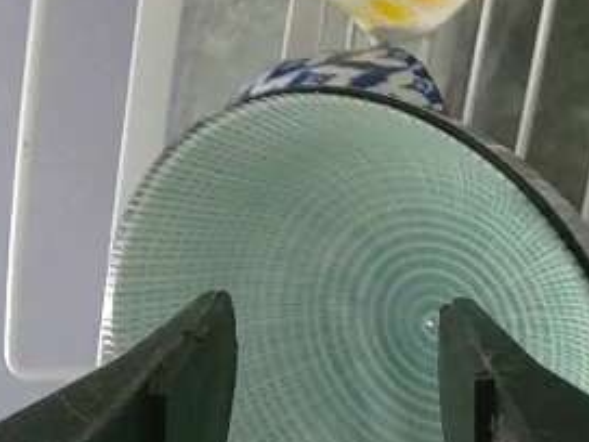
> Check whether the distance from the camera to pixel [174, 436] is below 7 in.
yes
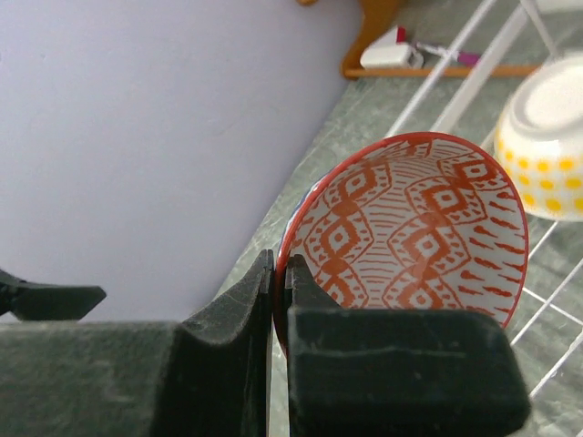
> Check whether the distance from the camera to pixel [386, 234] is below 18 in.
yes
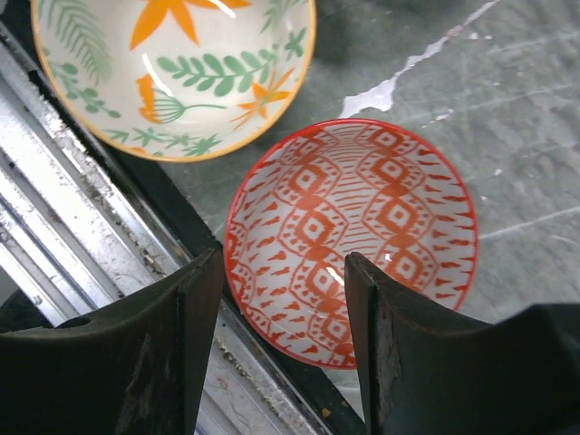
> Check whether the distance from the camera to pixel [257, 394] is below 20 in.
yes
